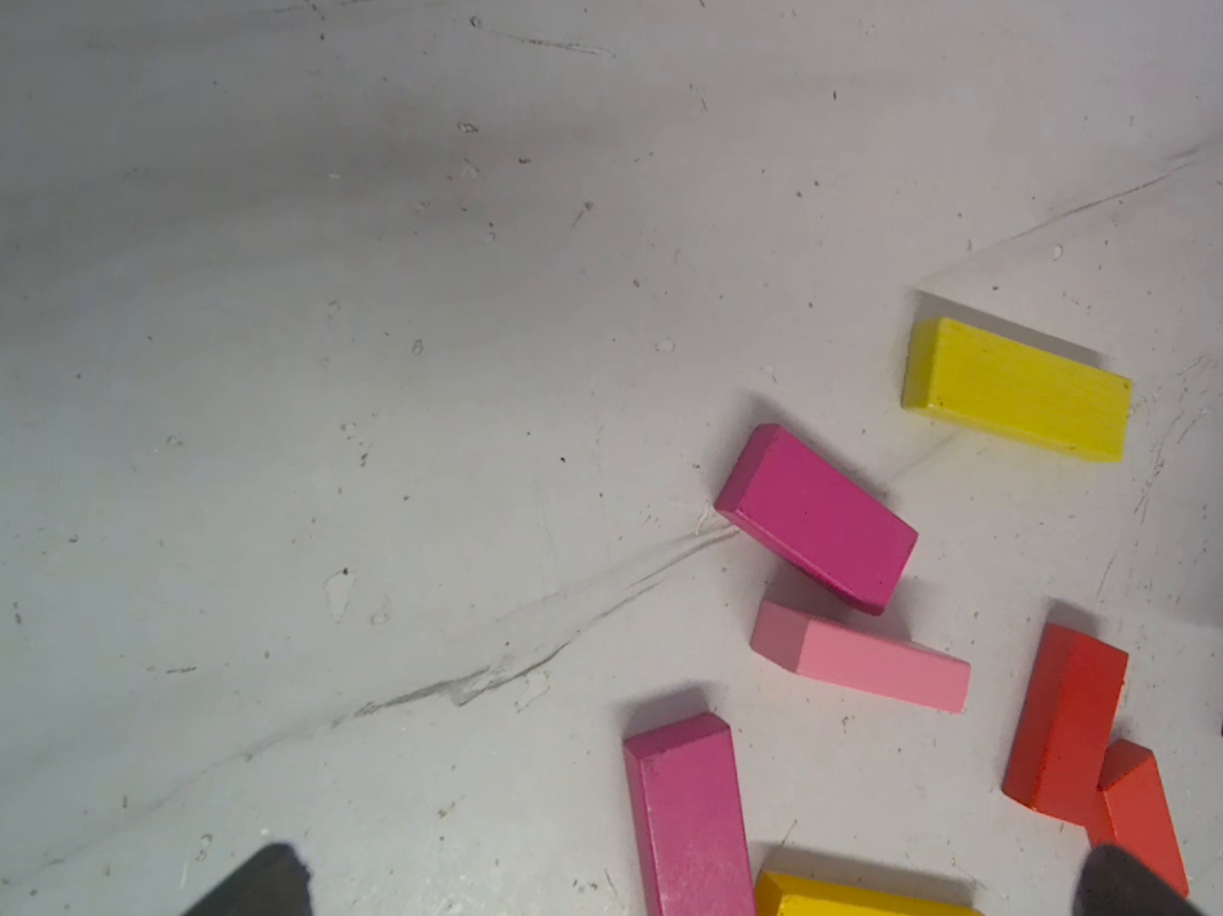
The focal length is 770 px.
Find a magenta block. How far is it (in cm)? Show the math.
Position in the image: (684, 788)
Edge pixels: (639, 853), (745, 837)
Span in pixels = sqrt((745 - 639)^2 + (853 - 837)^2) = 107 px
Real span: about 3.0 cm
Depth = focal length * real span / span in pixels = 770 * 3.0 / 107 = 21.6 cm
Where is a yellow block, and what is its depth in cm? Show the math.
Position in the image: (989, 383)
Edge pixels: (1004, 436), (1033, 347)
Span in pixels = sqrt((1033 - 1004)^2 + (436 - 347)^2) = 94 px
Real span: about 3.0 cm
Depth = focal length * real span / span in pixels = 770 * 3.0 / 94 = 24.6 cm
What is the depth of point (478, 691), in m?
0.21
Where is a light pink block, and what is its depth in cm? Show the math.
Position in the image: (822, 650)
Edge pixels: (754, 628), (967, 693)
Span in pixels = sqrt((967 - 754)^2 + (693 - 628)^2) = 223 px
Real span: about 6.7 cm
Depth = focal length * real span / span in pixels = 770 * 6.7 / 223 = 23.1 cm
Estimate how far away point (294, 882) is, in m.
0.09
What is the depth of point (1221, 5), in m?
0.32
